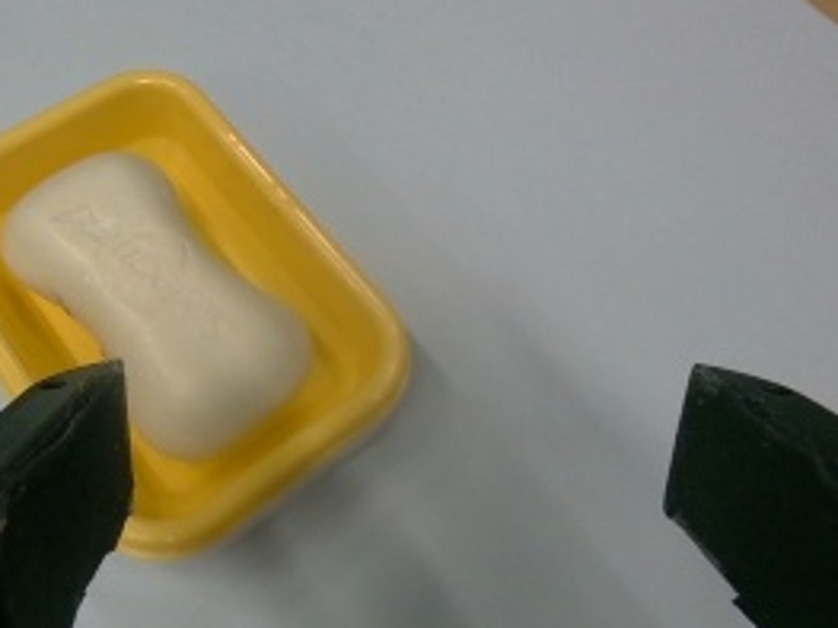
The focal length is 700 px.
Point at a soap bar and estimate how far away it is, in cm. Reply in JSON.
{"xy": [103, 250], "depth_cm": 17.9}
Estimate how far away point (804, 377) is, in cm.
22.5
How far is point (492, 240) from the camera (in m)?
0.237
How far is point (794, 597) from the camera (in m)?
0.071
